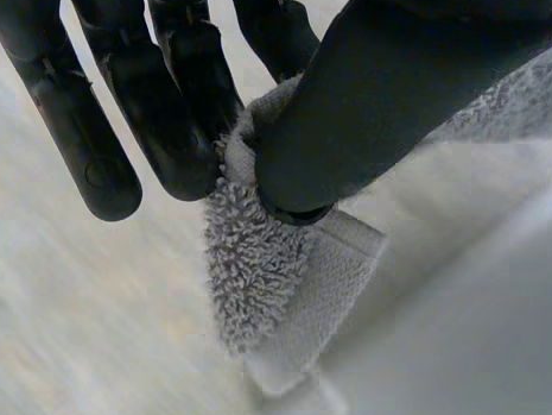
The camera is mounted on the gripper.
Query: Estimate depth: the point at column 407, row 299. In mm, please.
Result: It's roughly 606 mm from the lens.
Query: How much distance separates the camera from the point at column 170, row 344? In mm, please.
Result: Close to 531 mm.
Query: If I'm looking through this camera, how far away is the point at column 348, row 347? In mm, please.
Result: The camera is 580 mm from the point at column 348, row 347.
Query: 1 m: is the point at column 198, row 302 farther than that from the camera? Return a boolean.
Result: false
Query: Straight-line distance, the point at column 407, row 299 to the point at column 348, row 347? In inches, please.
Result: Approximately 3.9 in.
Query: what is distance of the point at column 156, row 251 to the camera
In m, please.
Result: The depth is 0.535 m.
